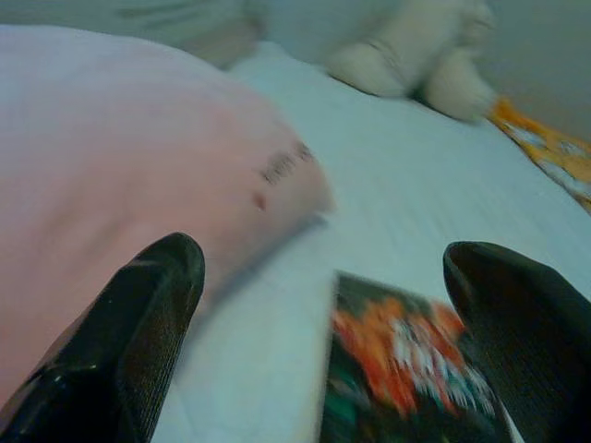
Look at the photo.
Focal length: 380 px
Q1. How far off is the book @ (x=406, y=378) from the spot at (x=392, y=40)?
1. 36.5 inches
2. 72.7 inches
A1. 1

Q2. At what distance from the camera does the book @ (x=406, y=378) appear?
1. 5.7 inches
2. 10.8 inches
A2. 2

Q3. Estimate the distance between the camera and the pillow @ (x=121, y=157).
1. 8.5 inches
2. 4.0 inches
A3. 1

Q4. nearer the camera? the spot at (x=256, y=390) or the spot at (x=445, y=237)
1. the spot at (x=256, y=390)
2. the spot at (x=445, y=237)
A4. 1

Q5. What's the distance from my viewpoint to the spot at (x=392, y=40)?
1. 81.7 inches
2. 371.5 inches
3. 174.2 inches
4. 38.3 inches
A5. 4

Q6. Say whether the spot at (x=157, y=65) sits closer to the lens than the spot at (x=84, y=198) does.
1. No
2. Yes
A6. 1

Q7. Next, the distance between the spot at (x=256, y=390) and the spot at (x=36, y=275).
1. 5.8 inches
2. 9.2 inches
A7. 1

